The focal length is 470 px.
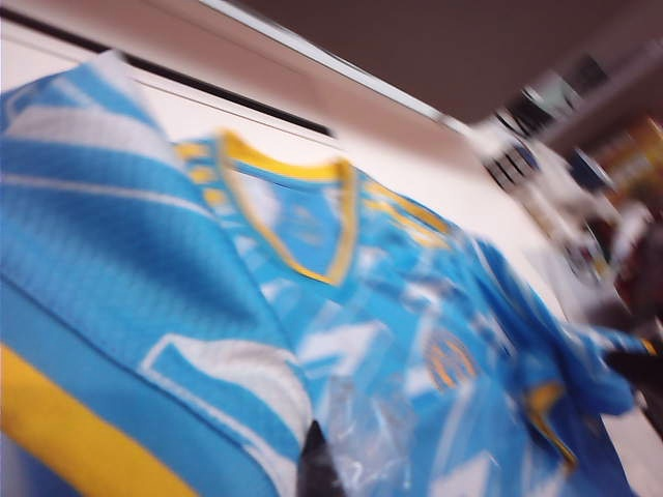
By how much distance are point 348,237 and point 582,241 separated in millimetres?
567

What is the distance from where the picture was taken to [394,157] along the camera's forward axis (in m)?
0.57

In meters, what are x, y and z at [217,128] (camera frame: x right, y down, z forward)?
(-0.094, -0.092, 0.360)

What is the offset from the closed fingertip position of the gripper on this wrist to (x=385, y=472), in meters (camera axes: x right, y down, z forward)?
(0.036, 0.093, 0.182)

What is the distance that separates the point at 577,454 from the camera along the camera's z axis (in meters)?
0.42

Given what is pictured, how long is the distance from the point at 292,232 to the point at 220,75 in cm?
16.4

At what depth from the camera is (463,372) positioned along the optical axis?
0.39 meters

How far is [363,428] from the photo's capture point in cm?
28.4

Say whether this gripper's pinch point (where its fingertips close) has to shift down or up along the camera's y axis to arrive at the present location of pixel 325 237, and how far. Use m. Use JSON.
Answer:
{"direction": "up", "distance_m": 0.048}

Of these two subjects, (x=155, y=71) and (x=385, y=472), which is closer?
(x=385, y=472)

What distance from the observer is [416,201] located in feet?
1.76

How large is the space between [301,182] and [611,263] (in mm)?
717

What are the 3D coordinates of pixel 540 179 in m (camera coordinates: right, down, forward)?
(0.337, -0.118, 0.796)

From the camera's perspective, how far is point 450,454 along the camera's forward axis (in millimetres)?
322

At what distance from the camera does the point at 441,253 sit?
0.49 meters

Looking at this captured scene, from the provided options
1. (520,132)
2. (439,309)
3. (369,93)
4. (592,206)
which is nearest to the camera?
(439,309)

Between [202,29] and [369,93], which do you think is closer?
[202,29]

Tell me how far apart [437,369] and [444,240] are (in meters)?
0.18

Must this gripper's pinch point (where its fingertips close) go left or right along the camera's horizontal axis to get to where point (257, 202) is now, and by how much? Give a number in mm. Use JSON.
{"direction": "left", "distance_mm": 51}

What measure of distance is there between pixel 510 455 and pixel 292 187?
0.27m

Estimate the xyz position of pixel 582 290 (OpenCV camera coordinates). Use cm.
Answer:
(38.8, 6.5, 75.8)

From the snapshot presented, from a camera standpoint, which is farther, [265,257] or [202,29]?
[202,29]

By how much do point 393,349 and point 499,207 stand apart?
1.522ft

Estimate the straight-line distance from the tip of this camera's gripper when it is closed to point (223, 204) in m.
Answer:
0.24

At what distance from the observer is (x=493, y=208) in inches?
28.07

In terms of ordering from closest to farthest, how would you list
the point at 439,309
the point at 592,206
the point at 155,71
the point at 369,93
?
the point at 155,71 < the point at 439,309 < the point at 369,93 < the point at 592,206

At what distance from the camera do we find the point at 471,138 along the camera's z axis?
873 mm
